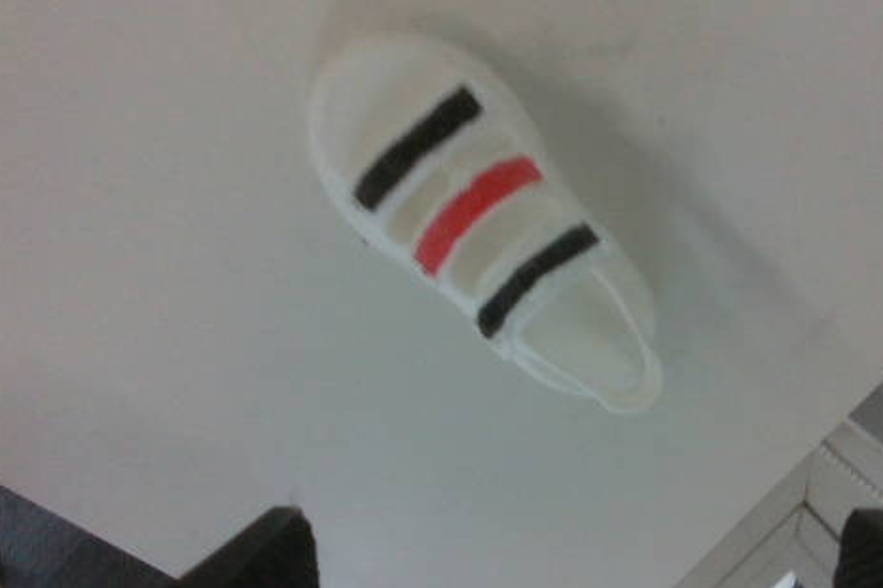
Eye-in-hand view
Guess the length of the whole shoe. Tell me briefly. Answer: Based on the photo, the length of the whole shoe is estimated at 13.3 centimeters.
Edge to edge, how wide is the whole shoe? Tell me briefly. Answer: The whole shoe is roughly 4.7 centimeters across.
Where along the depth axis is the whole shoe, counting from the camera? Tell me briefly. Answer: From where the picture was taken, the whole shoe is about 22.1 centimeters away.
